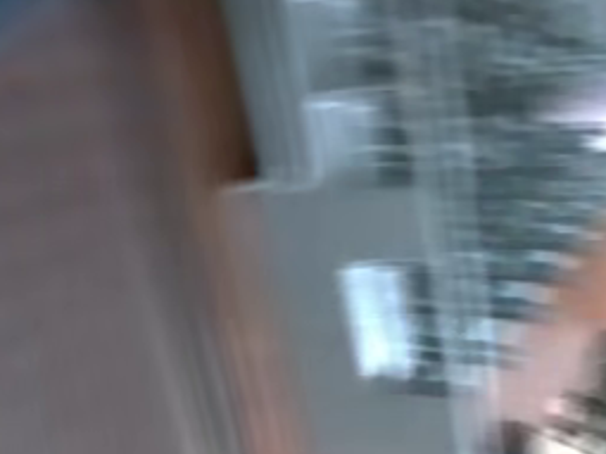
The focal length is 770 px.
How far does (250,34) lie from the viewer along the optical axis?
31.5cm

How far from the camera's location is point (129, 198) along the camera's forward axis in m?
0.310

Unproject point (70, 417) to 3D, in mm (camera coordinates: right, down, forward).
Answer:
(-78, 66, 287)

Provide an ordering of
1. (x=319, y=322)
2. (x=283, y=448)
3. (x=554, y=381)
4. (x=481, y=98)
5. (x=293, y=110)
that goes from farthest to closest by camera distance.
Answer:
(x=554, y=381)
(x=481, y=98)
(x=283, y=448)
(x=319, y=322)
(x=293, y=110)

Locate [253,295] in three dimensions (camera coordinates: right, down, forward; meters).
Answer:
(-0.021, 0.032, 0.363)

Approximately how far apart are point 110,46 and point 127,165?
0.137 feet

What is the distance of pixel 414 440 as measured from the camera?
34.7 centimetres

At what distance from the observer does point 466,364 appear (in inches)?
12.68

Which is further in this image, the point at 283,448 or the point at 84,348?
the point at 283,448

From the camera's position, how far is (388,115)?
29.9 cm

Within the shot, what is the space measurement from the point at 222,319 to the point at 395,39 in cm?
14.1

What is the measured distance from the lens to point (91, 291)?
29.6 centimetres

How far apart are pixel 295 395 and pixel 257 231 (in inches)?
3.26

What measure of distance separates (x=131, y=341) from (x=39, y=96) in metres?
0.092

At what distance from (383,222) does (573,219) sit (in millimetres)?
275

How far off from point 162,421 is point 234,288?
6.6cm

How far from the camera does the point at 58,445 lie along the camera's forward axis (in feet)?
0.927

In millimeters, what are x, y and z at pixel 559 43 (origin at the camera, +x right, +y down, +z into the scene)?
(199, -144, 588)

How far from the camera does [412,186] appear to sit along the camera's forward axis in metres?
0.303

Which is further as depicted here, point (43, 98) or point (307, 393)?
point (307, 393)

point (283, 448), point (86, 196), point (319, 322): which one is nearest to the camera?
point (86, 196)

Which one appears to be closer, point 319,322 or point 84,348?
point 84,348

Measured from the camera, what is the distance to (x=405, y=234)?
12.29 inches
